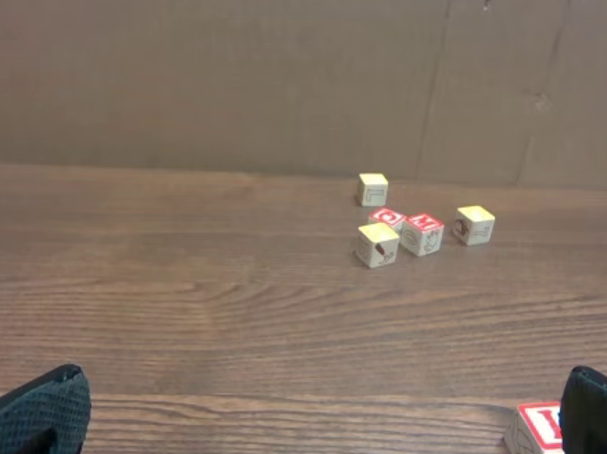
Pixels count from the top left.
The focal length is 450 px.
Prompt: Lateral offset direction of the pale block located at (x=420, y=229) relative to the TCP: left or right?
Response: right

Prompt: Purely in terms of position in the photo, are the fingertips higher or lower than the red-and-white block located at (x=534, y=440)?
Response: higher

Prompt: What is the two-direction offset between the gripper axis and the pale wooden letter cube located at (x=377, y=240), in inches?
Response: right 2.2 inches, down 4.8 inches

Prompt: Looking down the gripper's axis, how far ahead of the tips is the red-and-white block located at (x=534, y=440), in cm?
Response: about 10.1 centimeters

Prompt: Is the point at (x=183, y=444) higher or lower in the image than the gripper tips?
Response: lower

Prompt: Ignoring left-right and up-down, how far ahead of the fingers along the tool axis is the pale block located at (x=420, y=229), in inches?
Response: about 13.1 inches

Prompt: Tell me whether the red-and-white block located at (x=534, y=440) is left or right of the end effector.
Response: right

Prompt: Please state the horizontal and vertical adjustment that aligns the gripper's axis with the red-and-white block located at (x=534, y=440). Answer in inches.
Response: right 4.7 inches, down 5.5 inches

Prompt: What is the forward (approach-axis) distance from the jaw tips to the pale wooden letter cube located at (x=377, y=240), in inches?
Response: about 12.1 inches

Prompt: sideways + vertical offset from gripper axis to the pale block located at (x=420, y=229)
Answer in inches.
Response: right 4.0 inches, down 4.8 inches

